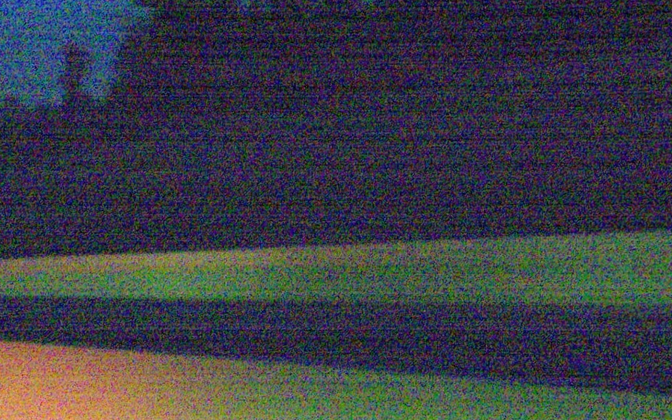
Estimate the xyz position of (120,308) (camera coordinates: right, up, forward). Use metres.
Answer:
(-1.64, -0.72, 5.99)

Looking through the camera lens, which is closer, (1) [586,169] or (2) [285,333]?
(2) [285,333]

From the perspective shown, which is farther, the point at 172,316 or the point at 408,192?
the point at 408,192

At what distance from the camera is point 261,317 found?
199 inches

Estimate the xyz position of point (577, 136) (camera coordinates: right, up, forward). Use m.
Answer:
(9.36, 2.74, 32.14)

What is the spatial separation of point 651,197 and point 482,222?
565 centimetres

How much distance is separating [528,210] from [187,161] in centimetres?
2693

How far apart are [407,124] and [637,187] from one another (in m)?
15.0

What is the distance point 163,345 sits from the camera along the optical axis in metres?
5.52

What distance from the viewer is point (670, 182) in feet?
87.4

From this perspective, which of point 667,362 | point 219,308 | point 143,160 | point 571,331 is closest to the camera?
point 667,362

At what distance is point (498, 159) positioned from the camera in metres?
33.1

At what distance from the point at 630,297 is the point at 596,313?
176mm

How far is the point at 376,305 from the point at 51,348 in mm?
2835

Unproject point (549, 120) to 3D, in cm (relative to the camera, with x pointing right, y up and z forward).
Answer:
(881, 354, 3416)

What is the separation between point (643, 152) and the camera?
1147 inches

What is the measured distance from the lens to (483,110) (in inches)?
1491

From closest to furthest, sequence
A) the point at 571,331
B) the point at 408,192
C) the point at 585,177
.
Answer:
the point at 571,331
the point at 585,177
the point at 408,192

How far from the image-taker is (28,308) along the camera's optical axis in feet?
21.4

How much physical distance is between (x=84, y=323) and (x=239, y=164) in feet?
130

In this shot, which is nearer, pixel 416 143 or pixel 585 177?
pixel 585 177

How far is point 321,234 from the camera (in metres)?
33.1

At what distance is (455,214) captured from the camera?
99.4 feet
